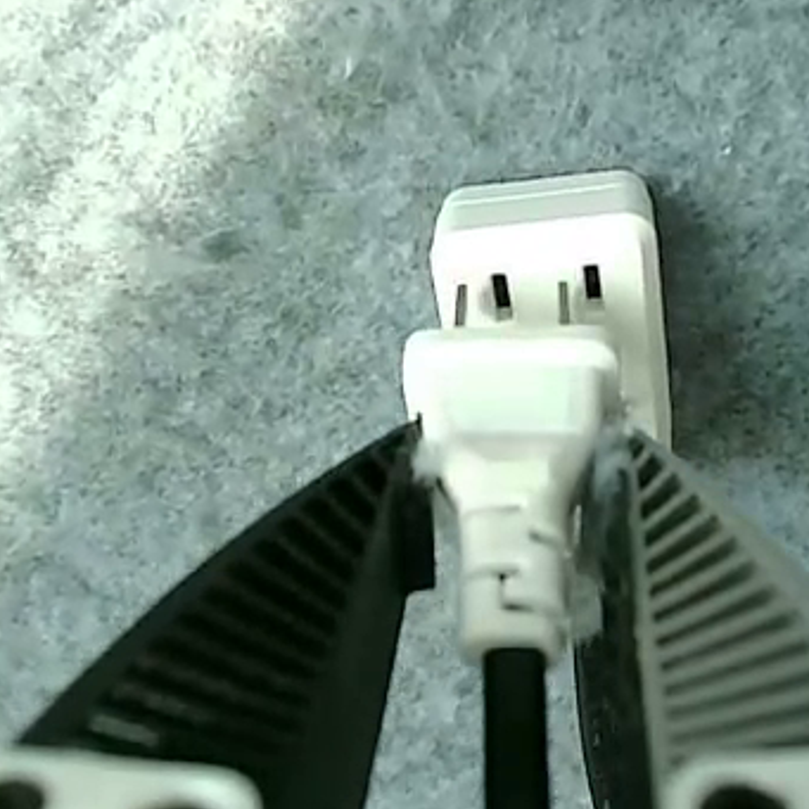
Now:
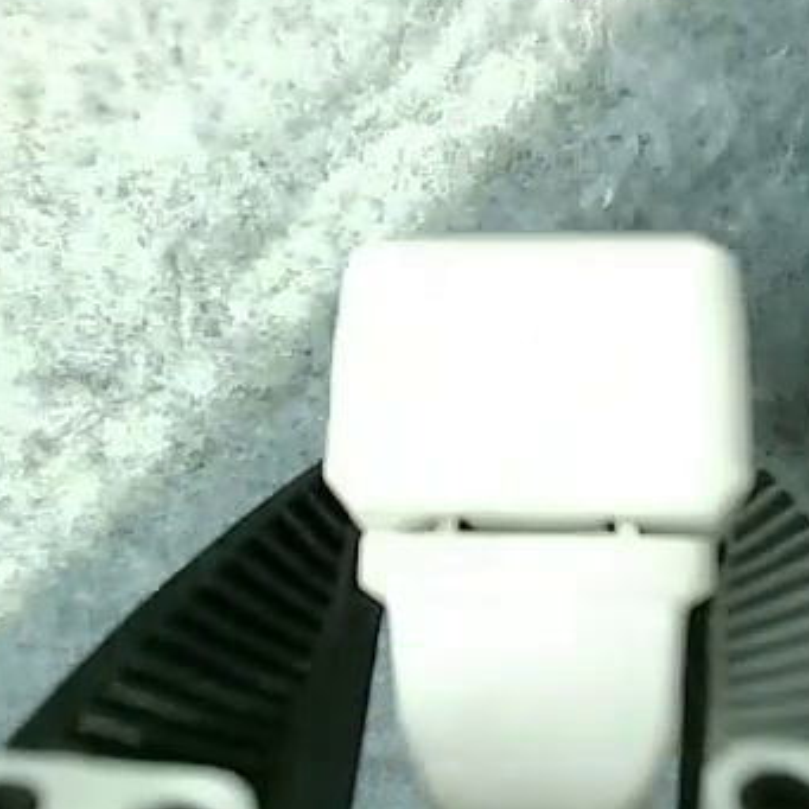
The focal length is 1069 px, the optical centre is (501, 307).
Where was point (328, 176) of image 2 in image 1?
[95, 98]
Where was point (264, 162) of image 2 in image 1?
[31, 92]
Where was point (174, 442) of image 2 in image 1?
[22, 388]
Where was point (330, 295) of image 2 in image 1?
[129, 215]
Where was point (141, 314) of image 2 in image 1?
out of view
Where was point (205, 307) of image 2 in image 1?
[14, 247]
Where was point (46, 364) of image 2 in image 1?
out of view
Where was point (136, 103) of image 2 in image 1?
out of view
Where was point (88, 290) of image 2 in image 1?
out of view
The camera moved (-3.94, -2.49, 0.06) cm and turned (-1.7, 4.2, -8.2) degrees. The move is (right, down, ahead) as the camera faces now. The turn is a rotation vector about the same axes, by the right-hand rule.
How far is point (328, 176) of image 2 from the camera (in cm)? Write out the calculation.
In image 1: (95, 98)
Lens distortion: small
Corrected for the turn = (95, 98) rotated by (1.7, -4.2, 8.2) degrees = (38, -6)
Parallax in x = 38 - 328 = -290 px
Pixels from centre = 38 - 501 = -463 px
Depth = (focal length * move right - pixels from centre * move ahead) / parallax = (1069 * (-3.94) - (-463) * 0.06) / (-290) = (-4211.86 - (-27.78)) / (-290) = -4184.08 / (-290) = 14.4 cm
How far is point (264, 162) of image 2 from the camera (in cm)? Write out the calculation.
In image 1: (31, 92)
Lens distortion: small
Corrected for the turn = (31, 92) rotated by (1.7, -4.2, 8.2) degrees = (-30, -23)
Parallax in x = -30 - 264 = -294 px
Pixels from centre = -30 - 501 = -531 px
Depth = (focal length * move right - pixels from centre * move ahead) / parallax = (1069 * (-3.94) - (-531) * 0.06) / (-294) = (-4211.86 - (-31.86)) / (-294) = -4180 / (-294) = 14.2 cm
